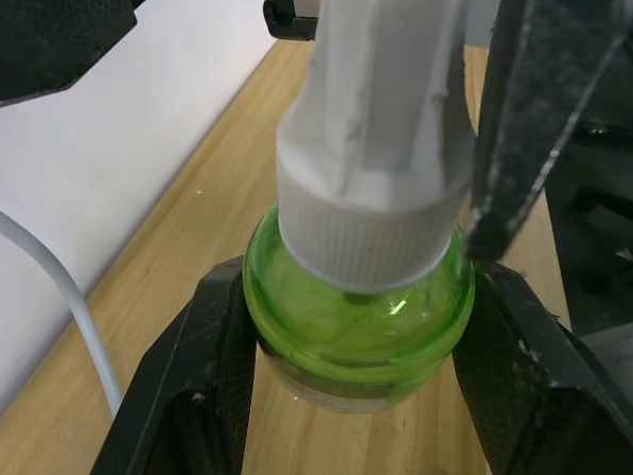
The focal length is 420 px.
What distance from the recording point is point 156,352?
62 millimetres

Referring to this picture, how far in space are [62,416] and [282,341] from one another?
0.209 meters

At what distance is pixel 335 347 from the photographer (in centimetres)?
6.3

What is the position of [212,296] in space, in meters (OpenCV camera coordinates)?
(-0.017, 0.010, 0.069)

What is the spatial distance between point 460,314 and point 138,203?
0.941 ft

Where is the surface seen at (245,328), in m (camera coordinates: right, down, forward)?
(-0.012, 0.016, 0.072)

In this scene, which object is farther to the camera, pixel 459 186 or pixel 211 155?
pixel 211 155

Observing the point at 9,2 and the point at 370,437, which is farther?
the point at 370,437

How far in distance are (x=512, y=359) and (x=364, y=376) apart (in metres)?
0.022

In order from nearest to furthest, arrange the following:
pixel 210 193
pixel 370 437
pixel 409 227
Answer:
pixel 409 227 → pixel 370 437 → pixel 210 193

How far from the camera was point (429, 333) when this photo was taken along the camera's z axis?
0.066m

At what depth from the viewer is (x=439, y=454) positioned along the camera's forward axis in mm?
205

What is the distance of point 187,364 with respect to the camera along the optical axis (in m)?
0.060

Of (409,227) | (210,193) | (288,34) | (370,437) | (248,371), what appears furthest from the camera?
(210,193)

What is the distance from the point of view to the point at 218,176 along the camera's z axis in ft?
1.130

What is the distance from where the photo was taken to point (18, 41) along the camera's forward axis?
0.211ft

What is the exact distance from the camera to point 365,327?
0.063 meters

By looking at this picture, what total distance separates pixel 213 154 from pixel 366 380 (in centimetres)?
32.9

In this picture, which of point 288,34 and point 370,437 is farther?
point 370,437

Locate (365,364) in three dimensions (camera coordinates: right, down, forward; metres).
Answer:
(0.007, 0.019, 0.064)

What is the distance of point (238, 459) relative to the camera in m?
0.067

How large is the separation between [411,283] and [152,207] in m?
0.302

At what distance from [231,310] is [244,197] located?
26.7 cm
